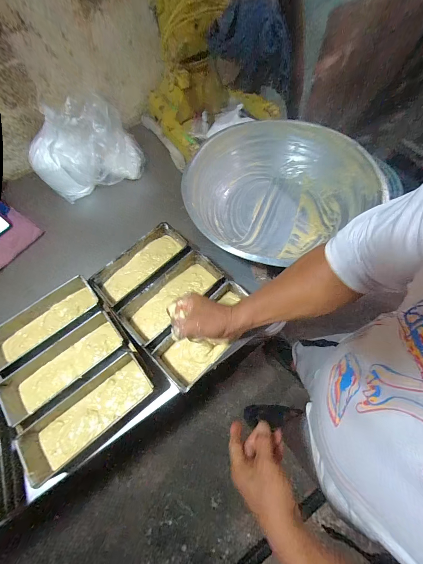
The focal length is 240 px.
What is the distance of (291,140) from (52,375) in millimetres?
875

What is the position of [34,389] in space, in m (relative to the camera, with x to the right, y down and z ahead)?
(-0.367, 0.223, 0.501)

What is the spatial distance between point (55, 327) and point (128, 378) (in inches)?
8.52

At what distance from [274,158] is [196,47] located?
0.38m

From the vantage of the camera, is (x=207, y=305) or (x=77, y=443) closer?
(x=207, y=305)

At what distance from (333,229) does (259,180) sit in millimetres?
275

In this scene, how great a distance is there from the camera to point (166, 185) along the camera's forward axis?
0.83 meters

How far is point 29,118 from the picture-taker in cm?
75.9

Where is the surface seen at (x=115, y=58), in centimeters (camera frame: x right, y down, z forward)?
(-30.3, -70.7, 76.6)

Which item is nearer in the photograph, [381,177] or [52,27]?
[381,177]

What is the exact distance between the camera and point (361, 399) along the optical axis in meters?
0.27

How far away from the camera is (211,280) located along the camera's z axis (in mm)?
606

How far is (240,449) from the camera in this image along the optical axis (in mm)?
384

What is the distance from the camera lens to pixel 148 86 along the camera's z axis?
860 millimetres

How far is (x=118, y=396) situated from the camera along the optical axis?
1.612 feet

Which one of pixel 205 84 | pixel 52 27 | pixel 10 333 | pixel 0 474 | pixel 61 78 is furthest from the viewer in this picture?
pixel 205 84

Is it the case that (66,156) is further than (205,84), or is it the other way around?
(205,84)

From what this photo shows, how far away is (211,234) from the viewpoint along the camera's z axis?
559mm

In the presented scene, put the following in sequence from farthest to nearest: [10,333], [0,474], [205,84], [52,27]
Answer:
[205,84], [52,27], [10,333], [0,474]

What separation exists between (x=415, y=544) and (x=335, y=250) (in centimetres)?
30.6

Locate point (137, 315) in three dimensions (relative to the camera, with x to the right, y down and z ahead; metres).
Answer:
(-0.175, 0.079, 0.574)

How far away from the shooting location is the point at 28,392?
0.50 metres

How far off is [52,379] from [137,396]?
187 mm
